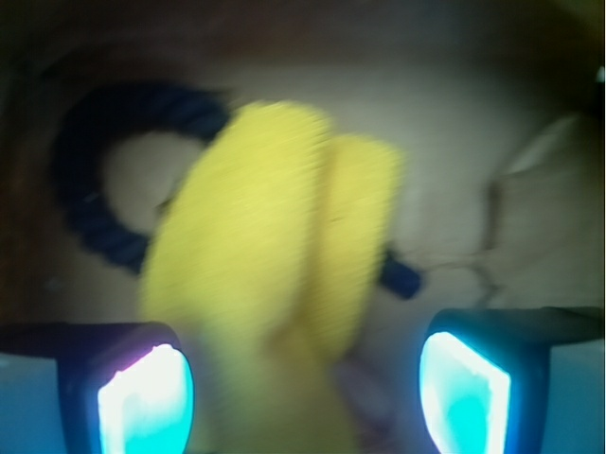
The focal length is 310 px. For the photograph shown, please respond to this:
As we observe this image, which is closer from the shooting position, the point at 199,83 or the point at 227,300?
the point at 227,300

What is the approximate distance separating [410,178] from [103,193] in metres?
0.129

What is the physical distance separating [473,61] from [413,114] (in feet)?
0.103

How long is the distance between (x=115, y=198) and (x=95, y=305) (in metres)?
0.047

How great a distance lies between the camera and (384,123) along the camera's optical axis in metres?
0.126

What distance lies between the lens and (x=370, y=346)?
0.123m

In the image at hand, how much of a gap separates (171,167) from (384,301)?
4.11 inches

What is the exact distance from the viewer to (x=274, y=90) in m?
0.131

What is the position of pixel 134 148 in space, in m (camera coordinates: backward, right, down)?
(-0.132, -0.066, -0.036)

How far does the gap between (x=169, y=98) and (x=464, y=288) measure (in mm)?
145

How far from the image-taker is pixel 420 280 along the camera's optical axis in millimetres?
124

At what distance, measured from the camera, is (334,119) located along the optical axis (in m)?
0.128

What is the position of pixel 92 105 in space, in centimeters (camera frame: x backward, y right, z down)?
(-13.0, -8.5, -5.5)

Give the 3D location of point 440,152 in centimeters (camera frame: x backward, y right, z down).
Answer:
(-12.3, 6.2, -3.2)

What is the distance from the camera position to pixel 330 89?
129mm

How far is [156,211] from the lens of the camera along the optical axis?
0.431ft

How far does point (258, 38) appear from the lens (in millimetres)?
124

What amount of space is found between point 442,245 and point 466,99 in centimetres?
5.9

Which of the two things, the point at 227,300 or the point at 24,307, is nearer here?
the point at 227,300

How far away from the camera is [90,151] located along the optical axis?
131 mm
